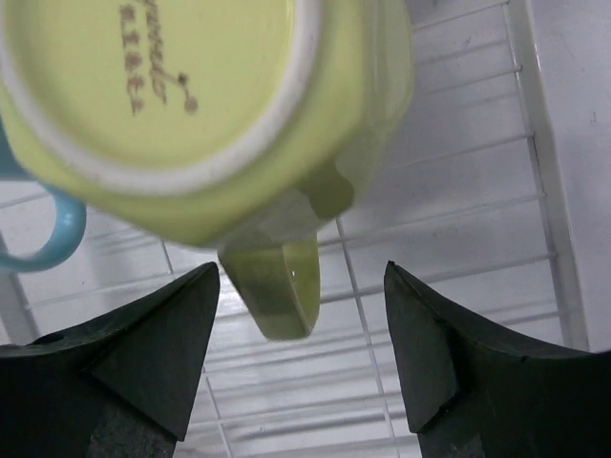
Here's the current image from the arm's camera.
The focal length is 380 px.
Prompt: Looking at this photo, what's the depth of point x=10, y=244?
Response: 0.237 meters, roughly.

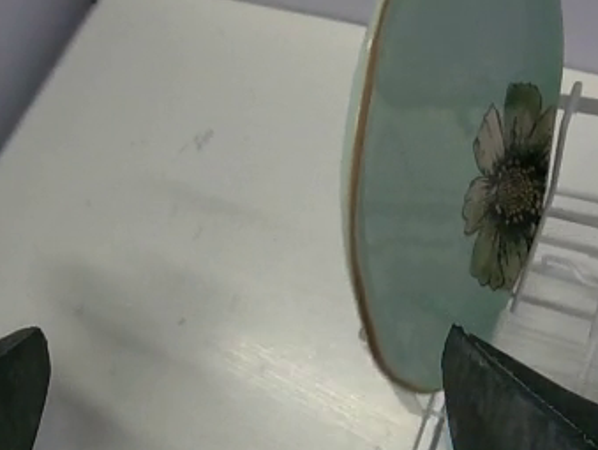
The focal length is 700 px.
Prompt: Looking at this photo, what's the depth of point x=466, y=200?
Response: 0.310 meters, roughly.

